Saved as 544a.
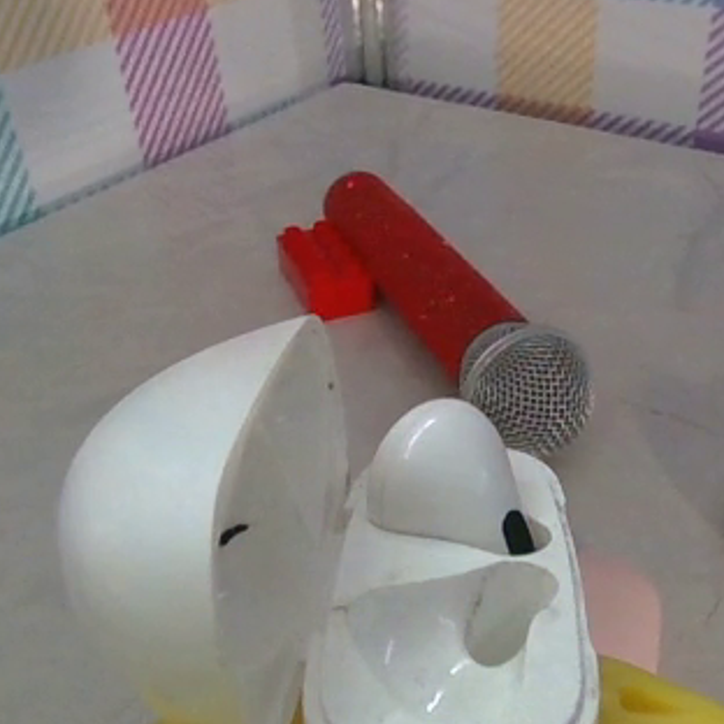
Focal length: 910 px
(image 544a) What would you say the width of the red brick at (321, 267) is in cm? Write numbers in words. Three centimetres.
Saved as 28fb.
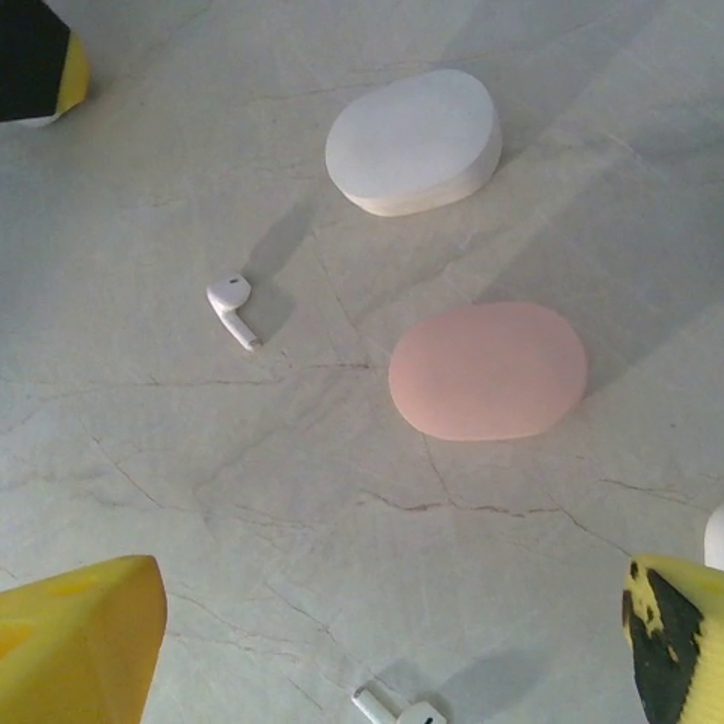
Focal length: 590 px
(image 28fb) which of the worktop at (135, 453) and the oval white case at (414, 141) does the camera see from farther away The worktop.
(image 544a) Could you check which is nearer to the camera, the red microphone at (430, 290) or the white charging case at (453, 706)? The white charging case.
